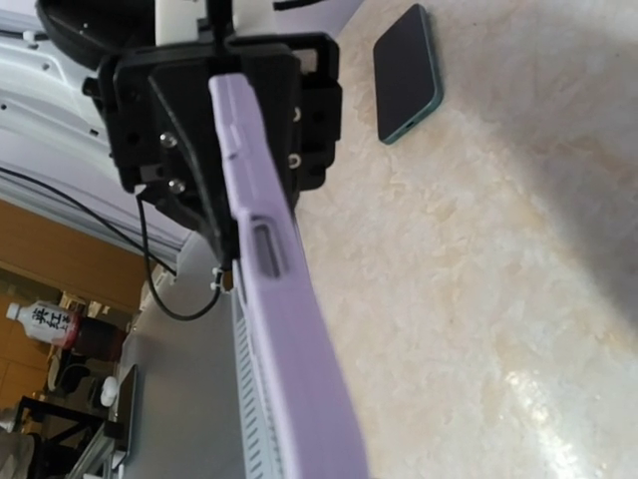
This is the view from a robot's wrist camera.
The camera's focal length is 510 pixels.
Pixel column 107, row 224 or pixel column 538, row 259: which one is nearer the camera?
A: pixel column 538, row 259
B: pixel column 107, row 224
A
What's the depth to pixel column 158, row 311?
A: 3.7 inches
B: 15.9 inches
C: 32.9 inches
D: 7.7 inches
C
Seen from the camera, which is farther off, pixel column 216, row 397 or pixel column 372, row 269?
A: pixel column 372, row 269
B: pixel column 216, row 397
B
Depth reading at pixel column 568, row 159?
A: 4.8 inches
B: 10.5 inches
B
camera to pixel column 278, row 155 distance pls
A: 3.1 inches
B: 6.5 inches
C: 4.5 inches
B
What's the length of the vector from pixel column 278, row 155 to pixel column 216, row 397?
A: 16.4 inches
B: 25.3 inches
A
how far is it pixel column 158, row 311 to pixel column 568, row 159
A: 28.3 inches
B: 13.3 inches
A
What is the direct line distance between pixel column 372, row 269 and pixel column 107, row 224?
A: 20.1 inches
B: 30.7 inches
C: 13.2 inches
A
